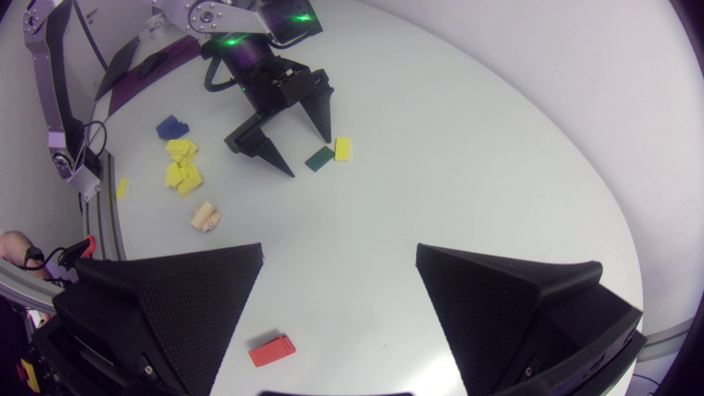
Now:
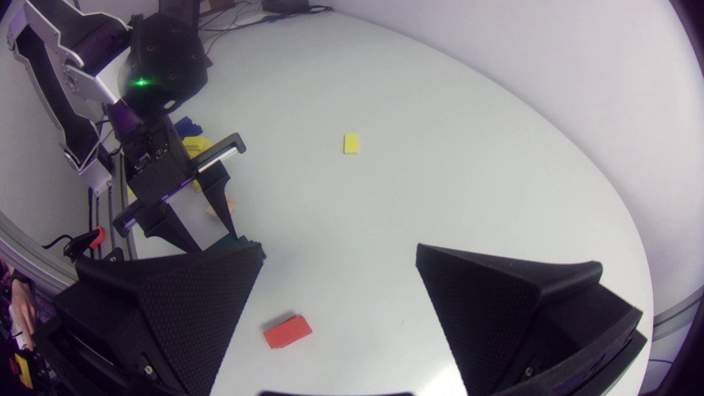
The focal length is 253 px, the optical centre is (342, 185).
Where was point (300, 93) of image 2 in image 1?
hidden
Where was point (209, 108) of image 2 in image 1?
[197, 103]
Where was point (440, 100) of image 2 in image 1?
[443, 98]
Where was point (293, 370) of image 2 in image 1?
[278, 385]
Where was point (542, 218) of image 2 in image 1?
[541, 237]
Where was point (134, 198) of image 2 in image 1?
[123, 201]
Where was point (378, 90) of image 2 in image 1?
[376, 85]
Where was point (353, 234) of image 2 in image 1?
[340, 252]
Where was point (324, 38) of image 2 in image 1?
[321, 23]
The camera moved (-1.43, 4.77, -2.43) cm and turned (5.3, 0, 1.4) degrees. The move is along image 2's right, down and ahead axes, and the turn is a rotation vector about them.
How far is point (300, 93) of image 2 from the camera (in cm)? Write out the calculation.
Match in image 1: hidden, so can't triangulate
Depth ≈ 49.8 cm
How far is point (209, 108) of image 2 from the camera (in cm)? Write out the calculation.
Match in image 1: (197, 103)
Lens distortion: too large to triangulate
Depth ≈ 48.6 cm
